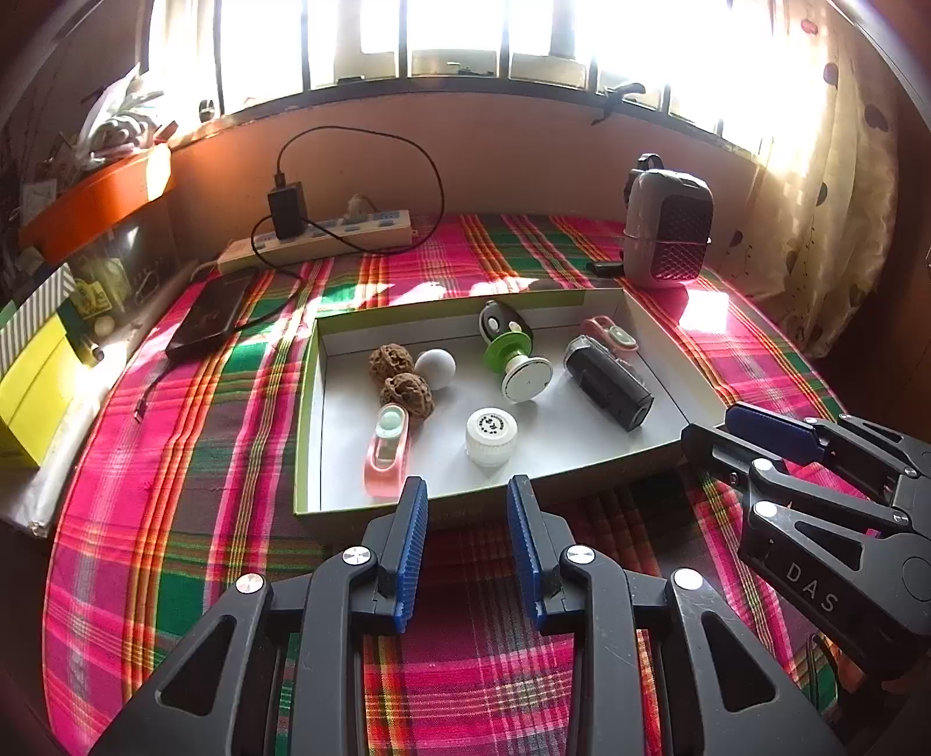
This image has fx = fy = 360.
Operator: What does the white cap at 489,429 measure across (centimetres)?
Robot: Approx. 2.6 cm
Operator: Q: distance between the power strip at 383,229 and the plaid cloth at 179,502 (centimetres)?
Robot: Approx. 35.0 cm
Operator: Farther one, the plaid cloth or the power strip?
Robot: The power strip
